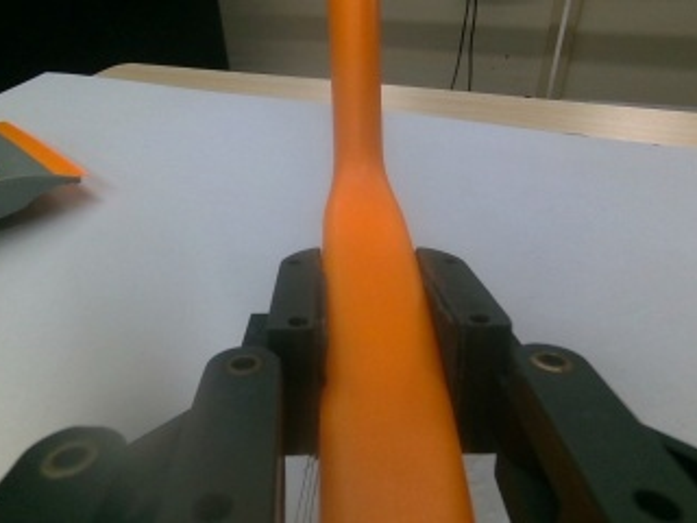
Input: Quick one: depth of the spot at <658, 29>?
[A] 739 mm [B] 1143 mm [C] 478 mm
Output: B
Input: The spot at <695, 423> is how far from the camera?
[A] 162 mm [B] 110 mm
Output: A
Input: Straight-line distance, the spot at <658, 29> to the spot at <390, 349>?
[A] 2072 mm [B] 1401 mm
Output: B
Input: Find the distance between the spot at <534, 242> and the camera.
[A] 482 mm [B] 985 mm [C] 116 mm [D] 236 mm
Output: D
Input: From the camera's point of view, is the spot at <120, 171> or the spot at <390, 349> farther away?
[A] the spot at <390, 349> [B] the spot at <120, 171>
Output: B
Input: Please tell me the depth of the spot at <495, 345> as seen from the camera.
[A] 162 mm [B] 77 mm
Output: B
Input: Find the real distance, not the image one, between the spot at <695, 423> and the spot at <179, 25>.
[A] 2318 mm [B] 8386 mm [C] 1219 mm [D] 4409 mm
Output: C
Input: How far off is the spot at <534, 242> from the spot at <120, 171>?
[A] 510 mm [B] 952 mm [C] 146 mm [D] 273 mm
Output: D
